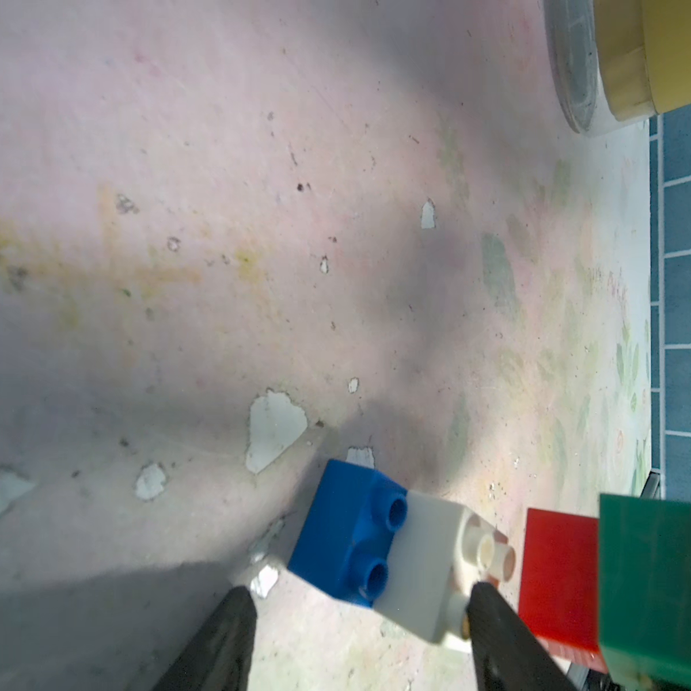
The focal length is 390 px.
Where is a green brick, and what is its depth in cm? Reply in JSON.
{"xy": [657, 622], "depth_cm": 8.9}
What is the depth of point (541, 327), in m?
0.227
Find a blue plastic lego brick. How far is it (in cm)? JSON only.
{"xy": [357, 509], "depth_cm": 9.9}
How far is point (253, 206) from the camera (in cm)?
9.2
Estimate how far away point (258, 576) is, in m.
0.096
